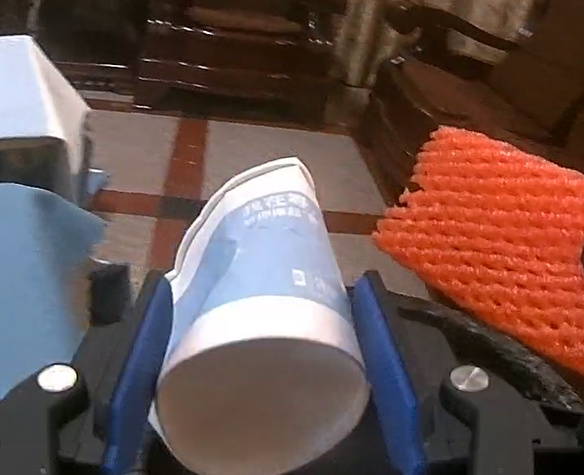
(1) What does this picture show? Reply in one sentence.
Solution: A gripper with two blue-and-black fingers holds a tipped blue-and-white paper cup, with a textured orange item to the right and dark wooden furniture on a tiled floor behind.
(2) What distance separates the surface at x=291, y=232 from the camera (mm)? Tell me briefly.
Solution: Somewhere near 131 millimetres.
(3) Can you estimate how far the blue-and-white paper cup at x=262, y=321 is from the surface at x=101, y=159 (mm)? Tell me briefly.
Solution: Somewhere around 1578 millimetres.
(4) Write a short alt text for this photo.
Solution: A gripper holding a paper cup in a room with dark wooden furniture.
(5) What's the camera's distance to the blue-and-white paper cup at x=262, y=321 (mm)? Tell me briefly.
Solution: It's roughly 99 millimetres from the lens.
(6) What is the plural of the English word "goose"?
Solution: Geese
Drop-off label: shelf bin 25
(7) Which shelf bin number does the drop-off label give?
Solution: Bin 25
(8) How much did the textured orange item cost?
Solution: The photo can't tell us that.
